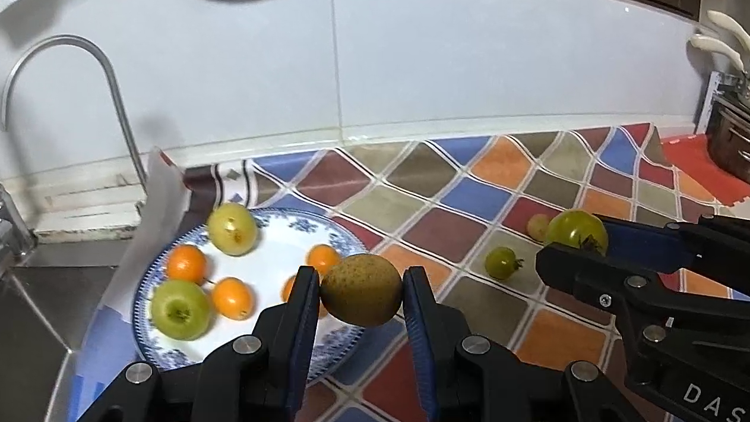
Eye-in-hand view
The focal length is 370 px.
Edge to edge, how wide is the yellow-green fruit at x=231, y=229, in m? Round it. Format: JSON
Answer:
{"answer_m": 0.05}
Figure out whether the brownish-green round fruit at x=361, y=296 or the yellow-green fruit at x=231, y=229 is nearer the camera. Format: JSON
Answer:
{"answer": "brownish-green round fruit"}
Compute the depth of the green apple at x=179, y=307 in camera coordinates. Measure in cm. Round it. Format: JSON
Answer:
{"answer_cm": 24}
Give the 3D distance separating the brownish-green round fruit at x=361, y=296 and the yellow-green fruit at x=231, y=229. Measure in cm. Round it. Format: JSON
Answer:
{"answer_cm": 23}
